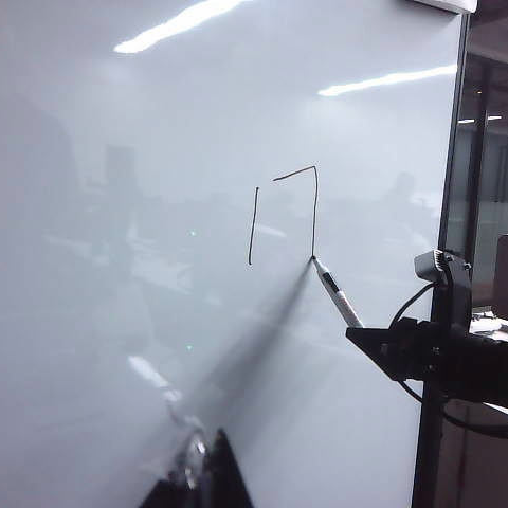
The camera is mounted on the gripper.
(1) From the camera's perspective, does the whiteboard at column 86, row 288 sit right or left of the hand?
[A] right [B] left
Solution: [B]
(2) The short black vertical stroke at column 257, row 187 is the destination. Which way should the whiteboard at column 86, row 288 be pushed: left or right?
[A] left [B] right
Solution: [B]
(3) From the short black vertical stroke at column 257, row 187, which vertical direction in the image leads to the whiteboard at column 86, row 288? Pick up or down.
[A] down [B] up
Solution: [A]
